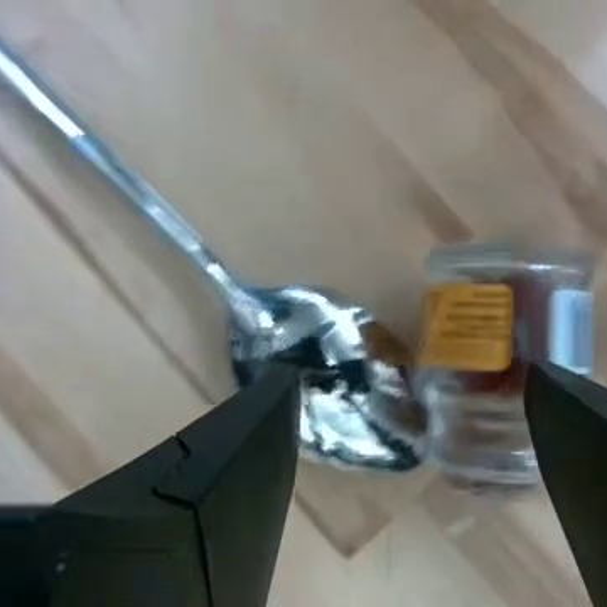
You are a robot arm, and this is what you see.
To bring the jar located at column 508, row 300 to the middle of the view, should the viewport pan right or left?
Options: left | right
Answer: right
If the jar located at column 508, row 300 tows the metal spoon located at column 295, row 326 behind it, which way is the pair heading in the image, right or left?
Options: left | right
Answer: right
